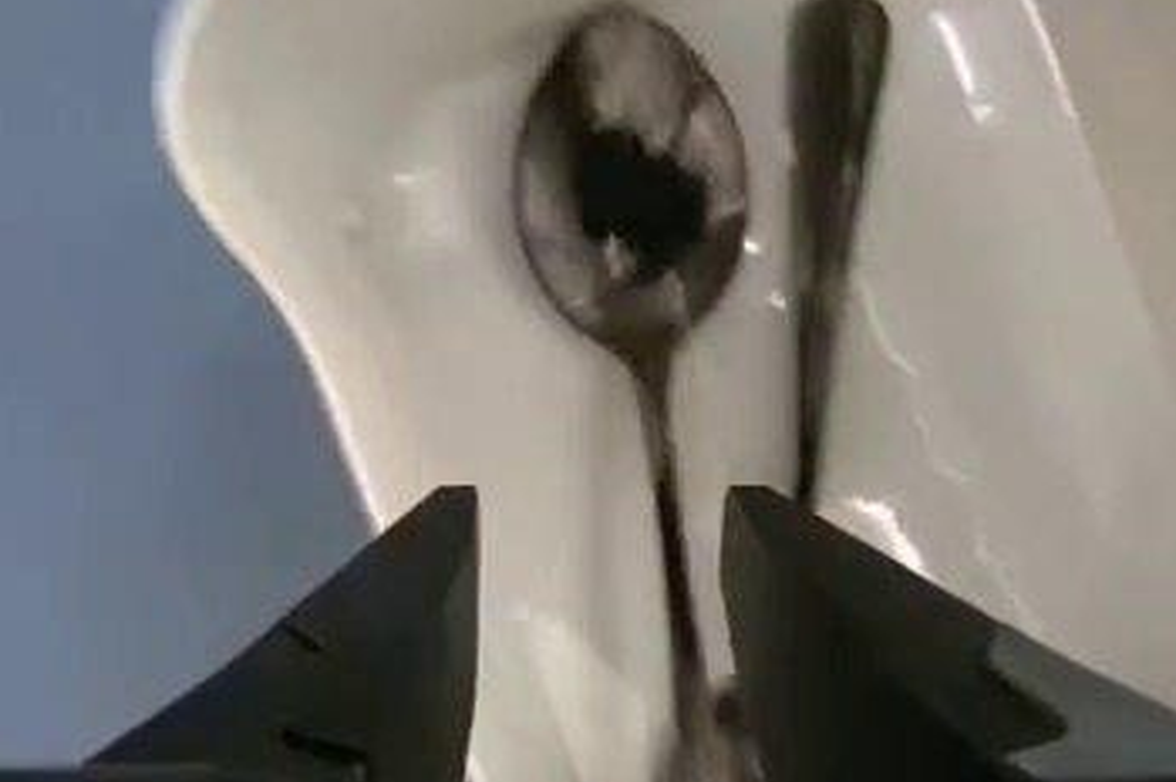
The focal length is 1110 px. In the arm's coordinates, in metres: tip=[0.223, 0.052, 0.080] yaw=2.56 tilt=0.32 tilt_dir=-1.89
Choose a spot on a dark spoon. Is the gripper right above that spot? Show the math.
Dark spoon: at (638, 197)
Spot straight below the gripper: (625, 449)
Offset right in the image ≈ 0.002 m
Offset up in the image ≈ 0.043 m
Image right, in the arm's axes = (cos(yaw), sin(yaw)) = (cos(2.56), sin(2.56)) = (-0.836, 0.549)
Image up, in the arm's axes = (-sin(yaw), cos(yaw)) = (-0.549, -0.836)
Move = offset right * image right + offset up * image up = 0.002 * (-0.836, 0.549) + 0.043 * (-0.549, -0.836) = (-0.025, -0.035) m
New position = tip + move = (0.223, 0.052) + (-0.025, -0.035) = (0.198, 0.017) m
Distance to move = sqrt((-0.025)^2 + (-0.035)^2) = 0.043 m
Lined up (within 0.02 m)? 0.043 >= 0.02, so no
